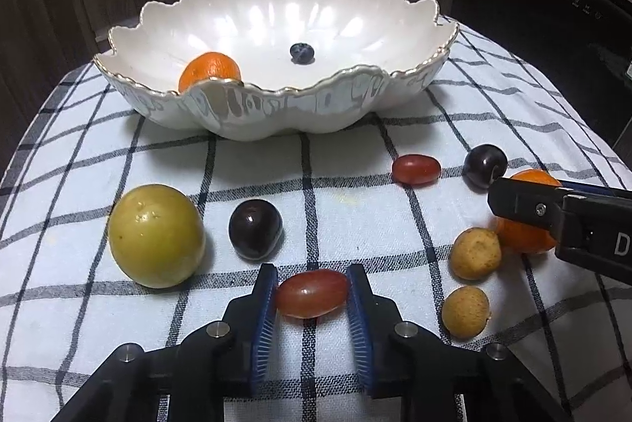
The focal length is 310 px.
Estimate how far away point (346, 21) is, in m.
0.29
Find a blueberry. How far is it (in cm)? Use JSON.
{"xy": [301, 52], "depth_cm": 24.2}
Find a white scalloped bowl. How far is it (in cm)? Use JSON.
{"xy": [265, 116], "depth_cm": 14.1}
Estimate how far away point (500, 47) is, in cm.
30.5
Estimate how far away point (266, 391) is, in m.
0.10
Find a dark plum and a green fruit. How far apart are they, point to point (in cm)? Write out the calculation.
Dark plum: at (255, 228), depth ≈ 13.5 cm
Green fruit: at (156, 242), depth ≈ 11.2 cm
Offset in the image plane ≈ 3.8 cm
Depth offset = 13.5 - 11.2 = 2.3 cm
Straight-line distance = sqrt(offset in the image plane^2 + depth offset^2) = sqrt(3.8^2 + 2.3^2) = 4.4 cm
